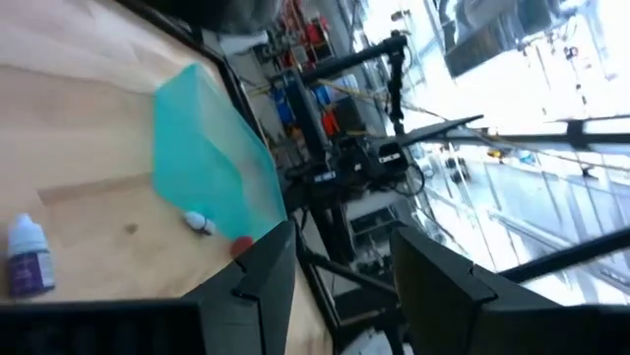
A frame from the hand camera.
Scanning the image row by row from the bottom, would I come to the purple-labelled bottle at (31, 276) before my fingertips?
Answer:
Yes.
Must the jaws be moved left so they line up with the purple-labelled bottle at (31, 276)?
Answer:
Yes.
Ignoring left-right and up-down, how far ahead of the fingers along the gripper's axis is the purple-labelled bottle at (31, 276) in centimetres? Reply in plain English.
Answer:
Estimated 3.5 cm.
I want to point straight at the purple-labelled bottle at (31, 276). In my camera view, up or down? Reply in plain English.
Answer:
Go down.
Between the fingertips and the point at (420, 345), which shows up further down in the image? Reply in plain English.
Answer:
The point at (420, 345) is further down in the image.
